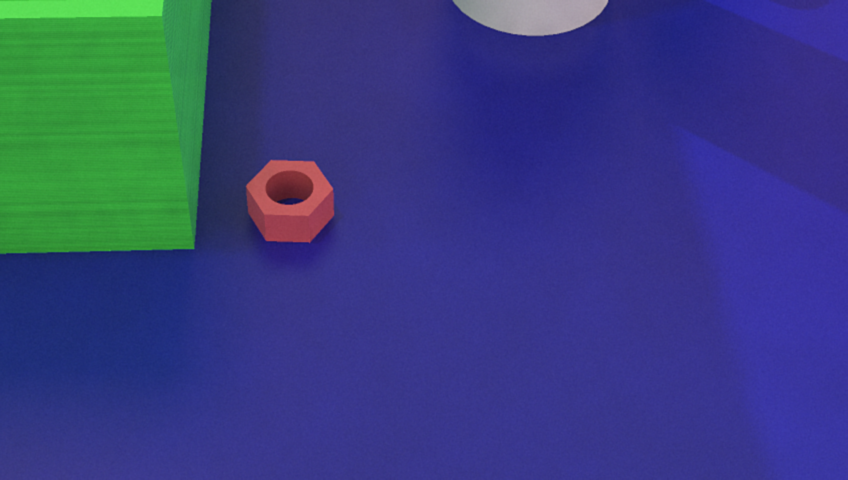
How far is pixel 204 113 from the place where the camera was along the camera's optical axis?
39.0 centimetres

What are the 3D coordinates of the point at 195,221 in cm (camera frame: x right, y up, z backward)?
(-5.9, 0.5, -36.1)

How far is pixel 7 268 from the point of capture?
35.0 cm

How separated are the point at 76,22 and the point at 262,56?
0.360 ft

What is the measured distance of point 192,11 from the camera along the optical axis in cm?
36.6

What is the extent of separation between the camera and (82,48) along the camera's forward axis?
306mm

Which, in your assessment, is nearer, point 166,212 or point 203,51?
point 166,212

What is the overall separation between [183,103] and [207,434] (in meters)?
0.080

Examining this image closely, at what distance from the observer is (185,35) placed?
0.348 meters

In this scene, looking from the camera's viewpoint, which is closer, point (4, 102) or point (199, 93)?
point (4, 102)

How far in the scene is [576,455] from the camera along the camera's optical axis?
318 millimetres

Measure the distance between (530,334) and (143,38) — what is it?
0.378 ft

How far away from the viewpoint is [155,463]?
0.314 m

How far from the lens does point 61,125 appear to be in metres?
0.323

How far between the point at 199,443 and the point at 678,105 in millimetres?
169

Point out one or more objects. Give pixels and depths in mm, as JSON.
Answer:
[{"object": "nut", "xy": [290, 185], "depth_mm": 366}]

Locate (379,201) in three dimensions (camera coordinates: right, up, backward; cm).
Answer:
(-1.2, 1.0, -36.9)

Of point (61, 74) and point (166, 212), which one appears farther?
point (166, 212)
